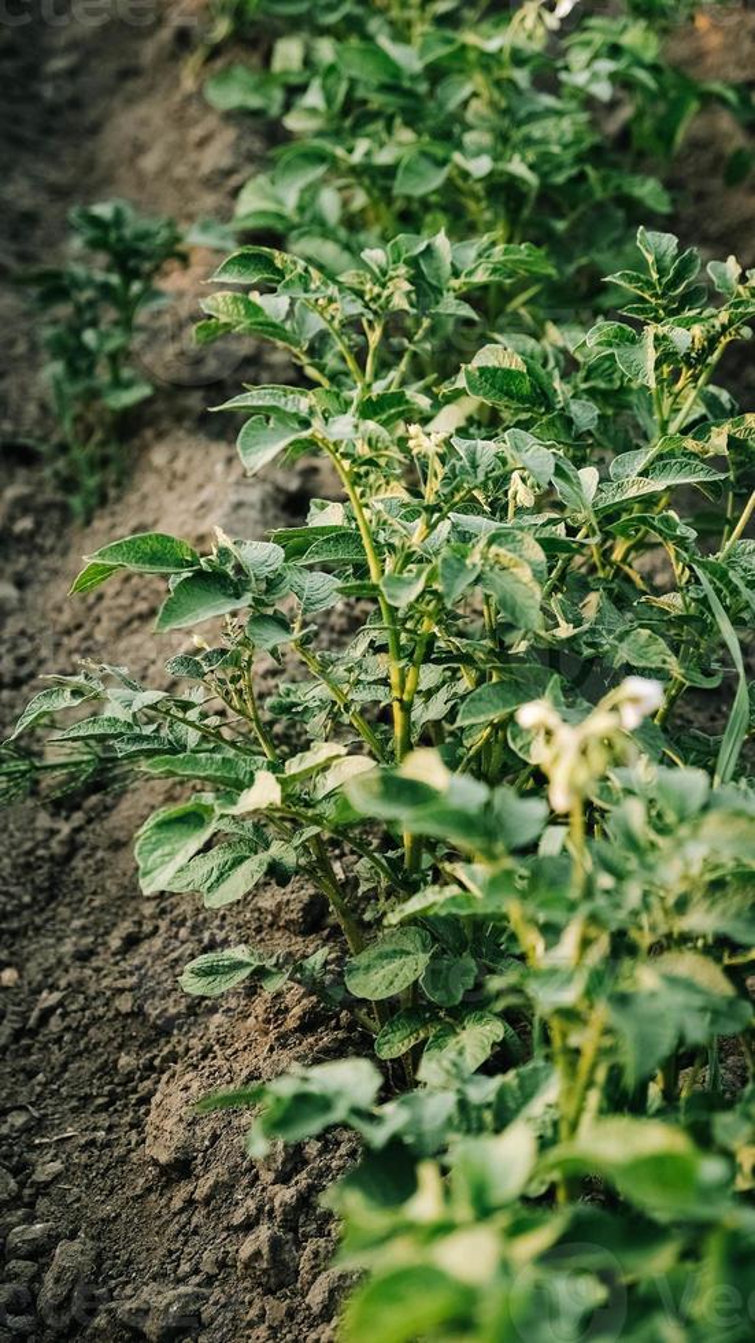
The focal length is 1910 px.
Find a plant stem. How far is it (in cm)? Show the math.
Position in the image: (341, 700)
Edges: (296, 640), (381, 759)
Size in pixels = sqrt((381 - 296)^2 + (759 - 640)^2) = 146 px
Actual size: about 6.8 cm
Depth = focal length * actual size / size in pixels = 1910 * 6.8 / 146 = 89.0 cm
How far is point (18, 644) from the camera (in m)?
1.248
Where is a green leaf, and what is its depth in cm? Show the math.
Position in the image: (648, 1166)
Edges: (573, 1140), (725, 1192)
Size in pixels = sqrt((725 - 573)^2 + (1192 - 1140)^2) = 161 px
Actual size: about 5.5 cm
Depth = focal length * actual size / size in pixels = 1910 * 5.5 / 161 = 65.2 cm
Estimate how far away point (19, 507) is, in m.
1.355
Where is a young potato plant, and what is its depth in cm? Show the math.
Position in the image: (99, 337)
Edges: (74, 513), (118, 200)
Size in pixels = sqrt((118 - 74)^2 + (513 - 200)^2) = 316 px
Actual size: about 22.3 cm
Depth = focal length * actual size / size in pixels = 1910 * 22.3 / 316 = 134.8 cm
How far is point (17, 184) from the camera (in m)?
1.672
